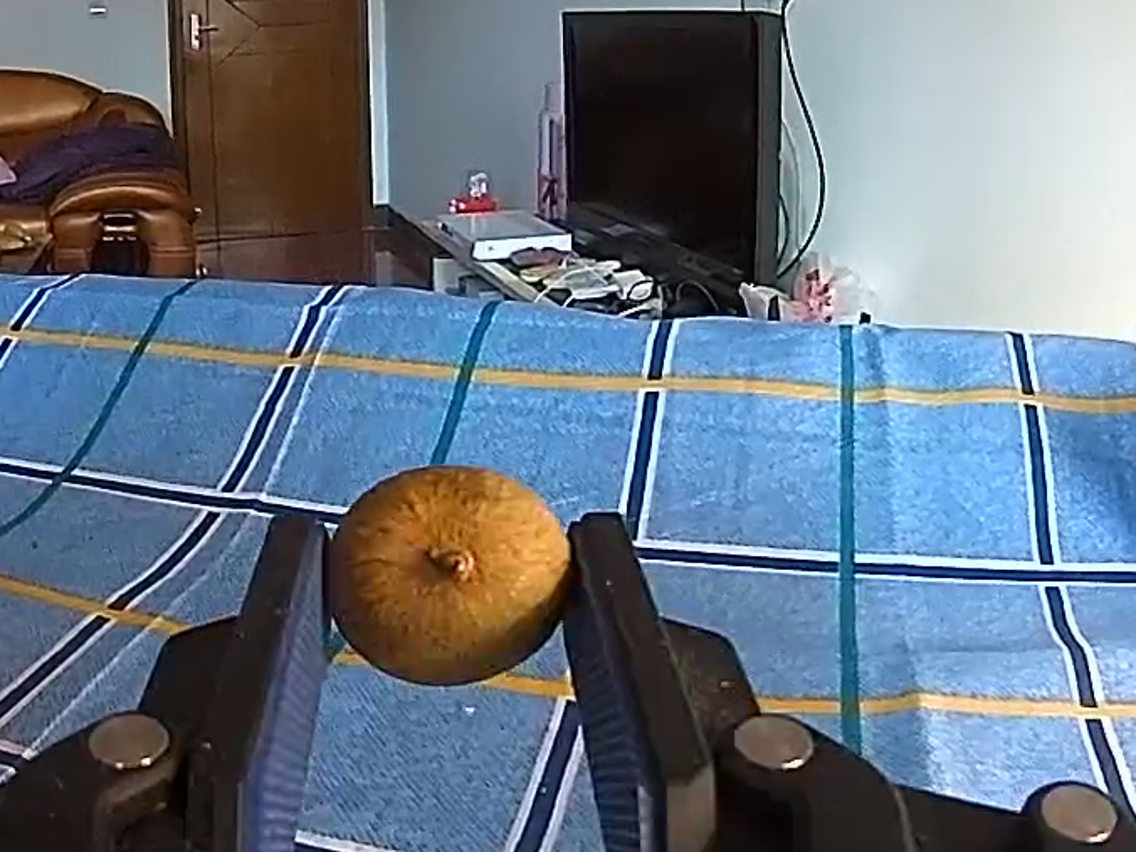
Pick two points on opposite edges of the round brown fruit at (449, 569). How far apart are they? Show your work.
Actual size ≈ 2.5 cm
Endpoints: (449, 466), (449, 686)
Apparent size = 686 - 466 = 220 px
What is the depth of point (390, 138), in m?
4.59
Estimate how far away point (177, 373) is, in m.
0.45
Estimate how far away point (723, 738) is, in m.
0.08
